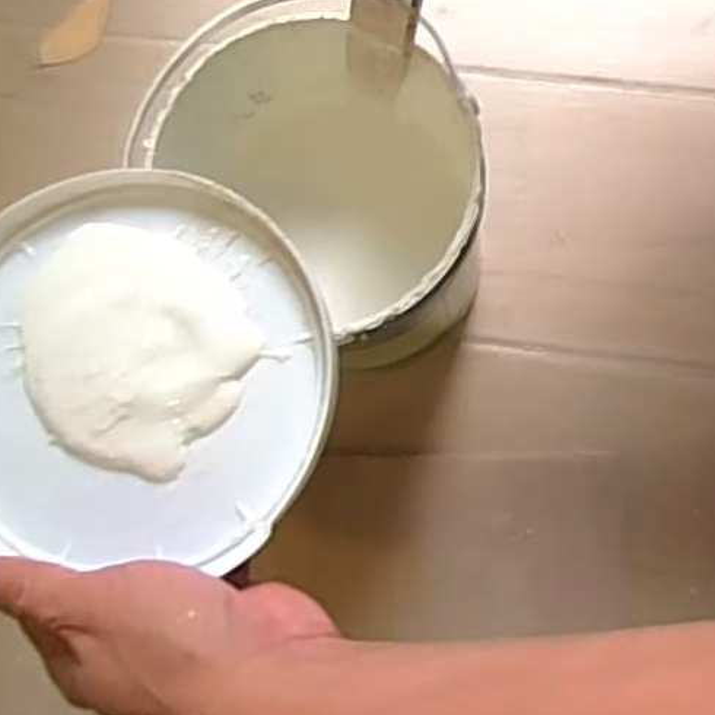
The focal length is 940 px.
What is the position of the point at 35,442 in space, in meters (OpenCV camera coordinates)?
(-0.133, 0.035, 0.407)

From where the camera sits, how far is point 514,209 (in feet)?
2.17

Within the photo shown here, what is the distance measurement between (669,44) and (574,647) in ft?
1.65

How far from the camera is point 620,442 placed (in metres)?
0.63

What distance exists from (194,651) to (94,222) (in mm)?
187

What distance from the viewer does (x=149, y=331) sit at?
40.1 cm

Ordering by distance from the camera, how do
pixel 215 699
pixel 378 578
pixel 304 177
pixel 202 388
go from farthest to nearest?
pixel 378 578, pixel 304 177, pixel 202 388, pixel 215 699

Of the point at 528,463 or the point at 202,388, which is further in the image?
the point at 528,463

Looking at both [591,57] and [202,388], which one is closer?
[202,388]

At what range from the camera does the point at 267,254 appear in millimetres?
406

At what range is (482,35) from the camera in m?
0.67

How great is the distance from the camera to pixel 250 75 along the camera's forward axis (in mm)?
521

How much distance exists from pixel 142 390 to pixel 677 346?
1.284ft

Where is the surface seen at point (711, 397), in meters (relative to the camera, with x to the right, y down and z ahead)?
(0.242, 0.028, 0.632)

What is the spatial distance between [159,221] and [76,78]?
35.4 centimetres

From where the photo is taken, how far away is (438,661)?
32.4 cm

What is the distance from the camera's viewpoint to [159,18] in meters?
0.71

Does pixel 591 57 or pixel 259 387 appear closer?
pixel 259 387

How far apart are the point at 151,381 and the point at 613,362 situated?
35.7cm

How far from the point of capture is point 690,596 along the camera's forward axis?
24.47 inches

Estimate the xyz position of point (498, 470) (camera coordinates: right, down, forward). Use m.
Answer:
(0.096, 0.076, 0.639)

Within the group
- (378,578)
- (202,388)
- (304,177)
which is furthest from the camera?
(378,578)

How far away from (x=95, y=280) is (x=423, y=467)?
0.991 feet
